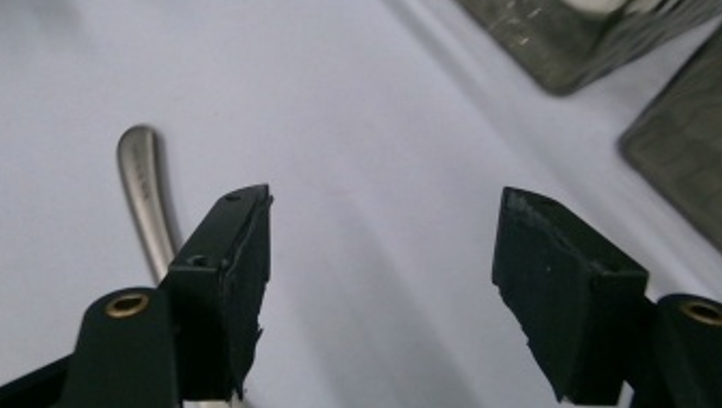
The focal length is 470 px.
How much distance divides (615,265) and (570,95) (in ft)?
0.537

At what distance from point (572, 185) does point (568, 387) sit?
0.134 m

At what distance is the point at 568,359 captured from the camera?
0.077m

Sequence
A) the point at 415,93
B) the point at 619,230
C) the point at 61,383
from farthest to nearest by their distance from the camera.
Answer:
the point at 415,93, the point at 619,230, the point at 61,383

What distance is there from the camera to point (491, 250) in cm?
18.2

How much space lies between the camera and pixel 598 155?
0.200 m

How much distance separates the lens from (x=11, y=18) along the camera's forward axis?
23.8 centimetres

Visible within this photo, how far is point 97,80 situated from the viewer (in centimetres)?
21.9

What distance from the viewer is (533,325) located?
8.8 cm

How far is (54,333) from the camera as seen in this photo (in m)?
0.166

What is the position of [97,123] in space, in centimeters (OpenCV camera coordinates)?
(-12.2, -3.7, 20.8)

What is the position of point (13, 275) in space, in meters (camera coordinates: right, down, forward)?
(-0.135, 0.028, 0.176)

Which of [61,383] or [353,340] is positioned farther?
[353,340]

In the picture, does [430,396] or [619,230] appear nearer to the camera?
[430,396]

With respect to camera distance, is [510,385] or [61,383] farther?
[510,385]

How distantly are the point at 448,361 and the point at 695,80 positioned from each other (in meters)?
0.124

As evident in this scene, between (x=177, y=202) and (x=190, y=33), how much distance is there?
9.8cm

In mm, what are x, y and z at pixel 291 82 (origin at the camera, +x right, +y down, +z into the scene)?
(-33, -58, 218)

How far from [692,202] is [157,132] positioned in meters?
0.221

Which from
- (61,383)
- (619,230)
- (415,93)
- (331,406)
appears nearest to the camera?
(61,383)

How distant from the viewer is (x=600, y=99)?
0.700ft

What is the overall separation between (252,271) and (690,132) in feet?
0.530

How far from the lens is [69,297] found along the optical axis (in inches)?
6.79
